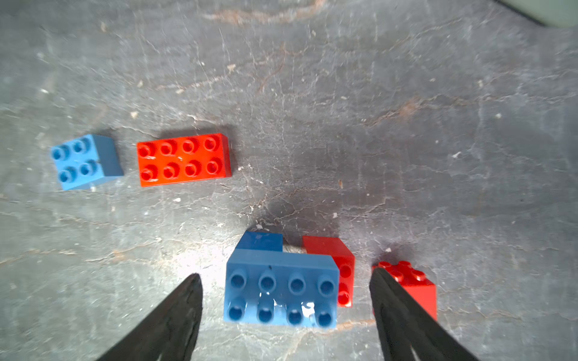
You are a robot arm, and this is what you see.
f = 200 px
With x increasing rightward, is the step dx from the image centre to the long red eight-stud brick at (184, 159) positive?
no
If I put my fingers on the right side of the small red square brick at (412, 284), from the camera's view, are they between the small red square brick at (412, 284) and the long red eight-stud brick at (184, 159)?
no
